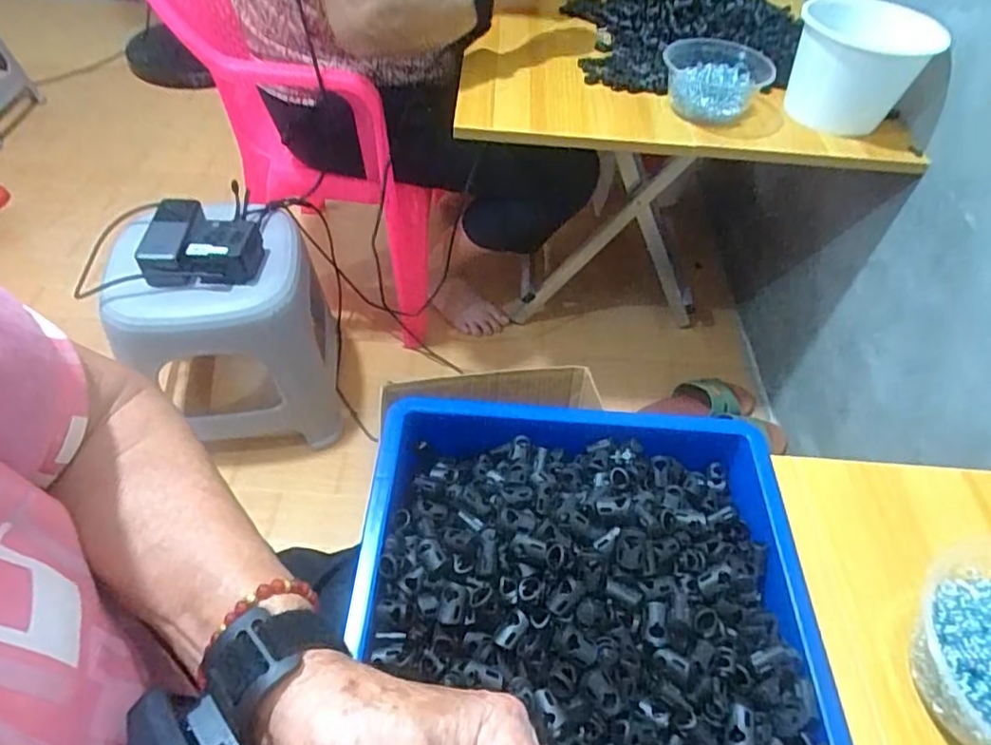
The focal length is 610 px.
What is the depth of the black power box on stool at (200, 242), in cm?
83.9
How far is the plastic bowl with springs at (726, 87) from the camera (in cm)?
78.3
